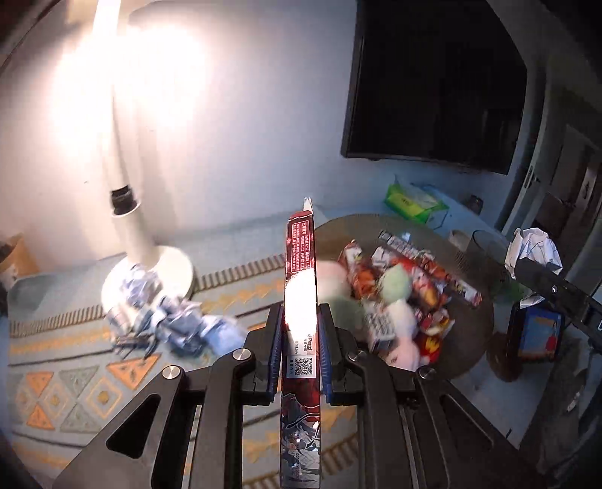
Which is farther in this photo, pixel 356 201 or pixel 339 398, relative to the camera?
pixel 356 201

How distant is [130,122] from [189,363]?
1.027ft

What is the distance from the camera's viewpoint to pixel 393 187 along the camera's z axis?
50.3cm

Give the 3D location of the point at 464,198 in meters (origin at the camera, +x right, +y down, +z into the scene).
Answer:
(0.687, -0.216, 0.759)

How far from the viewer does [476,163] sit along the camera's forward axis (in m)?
0.440

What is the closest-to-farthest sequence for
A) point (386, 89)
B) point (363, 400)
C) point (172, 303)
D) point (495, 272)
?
point (363, 400)
point (172, 303)
point (386, 89)
point (495, 272)

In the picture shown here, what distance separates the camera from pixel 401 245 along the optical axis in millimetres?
271

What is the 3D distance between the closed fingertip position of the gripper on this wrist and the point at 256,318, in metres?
0.146

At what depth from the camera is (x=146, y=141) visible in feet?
0.800

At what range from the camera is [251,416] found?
0.172 m

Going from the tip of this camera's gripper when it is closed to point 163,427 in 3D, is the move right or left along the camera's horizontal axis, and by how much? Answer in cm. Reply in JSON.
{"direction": "left", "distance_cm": 3.6}

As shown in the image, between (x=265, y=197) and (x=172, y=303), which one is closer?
(x=172, y=303)

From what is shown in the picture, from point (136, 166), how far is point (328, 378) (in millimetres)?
347

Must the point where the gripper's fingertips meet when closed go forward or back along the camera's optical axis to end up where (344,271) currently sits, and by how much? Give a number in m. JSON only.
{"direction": "forward", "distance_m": 0.103}

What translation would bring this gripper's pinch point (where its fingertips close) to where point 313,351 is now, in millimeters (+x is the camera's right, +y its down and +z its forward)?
(7, 10, -34)

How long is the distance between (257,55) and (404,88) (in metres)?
0.214

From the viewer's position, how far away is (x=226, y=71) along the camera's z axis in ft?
0.763

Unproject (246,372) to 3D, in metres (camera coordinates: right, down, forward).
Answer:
(-0.018, 0.042, 0.072)

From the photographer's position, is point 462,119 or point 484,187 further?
point 484,187

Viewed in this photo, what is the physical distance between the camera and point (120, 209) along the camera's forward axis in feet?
0.721

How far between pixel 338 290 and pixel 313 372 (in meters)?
0.115

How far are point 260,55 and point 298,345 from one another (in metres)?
0.348

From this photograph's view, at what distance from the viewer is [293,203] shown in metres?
0.426

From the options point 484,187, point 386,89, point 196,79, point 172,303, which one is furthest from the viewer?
point 484,187

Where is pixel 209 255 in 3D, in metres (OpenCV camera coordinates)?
(-0.135, 0.006, 0.335)

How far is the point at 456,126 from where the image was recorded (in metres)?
0.334

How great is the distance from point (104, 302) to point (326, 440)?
308 mm
